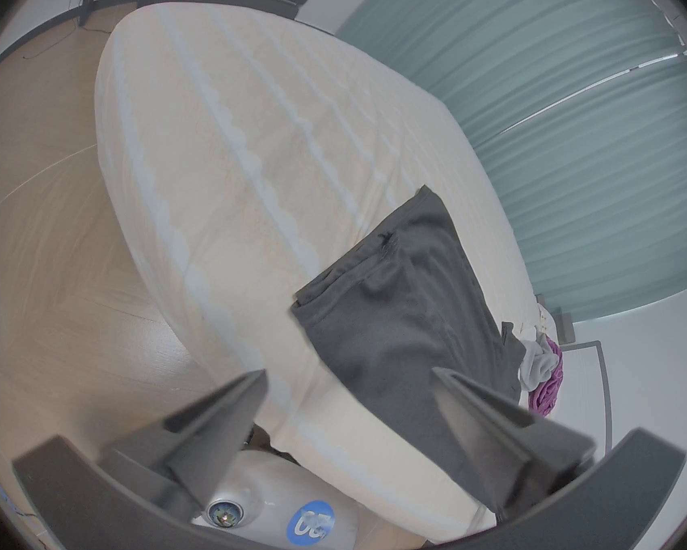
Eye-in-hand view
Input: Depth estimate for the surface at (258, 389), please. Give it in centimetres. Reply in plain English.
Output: The range from the camera to the surface at (258, 389) is 9 centimetres.
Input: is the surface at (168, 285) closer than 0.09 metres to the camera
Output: nope
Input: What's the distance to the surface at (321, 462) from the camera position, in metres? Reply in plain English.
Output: From the viewpoint of this photo, the surface at (321, 462) is 0.14 metres away.
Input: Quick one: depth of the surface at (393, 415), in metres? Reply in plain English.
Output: The camera sees the surface at (393, 415) at a depth of 0.16 metres.
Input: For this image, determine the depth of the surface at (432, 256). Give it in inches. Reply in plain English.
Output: The distance between the lens and the surface at (432, 256) is 10 inches.
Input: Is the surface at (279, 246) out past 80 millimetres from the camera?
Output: yep
